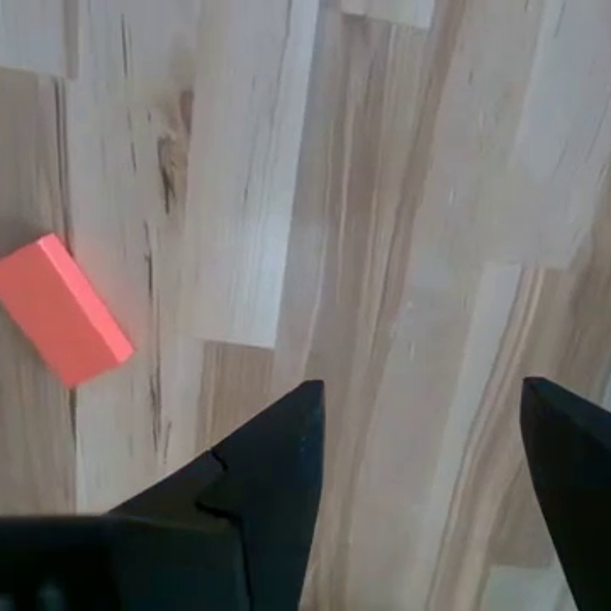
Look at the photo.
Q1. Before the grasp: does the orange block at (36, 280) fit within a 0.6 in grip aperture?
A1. no

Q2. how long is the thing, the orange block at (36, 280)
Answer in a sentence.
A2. The overall length of the orange block at (36, 280) works out to 2.3 in.

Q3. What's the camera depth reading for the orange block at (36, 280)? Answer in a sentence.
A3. Relative to the camera, the orange block at (36, 280) sits at a depth of 8.7 in.

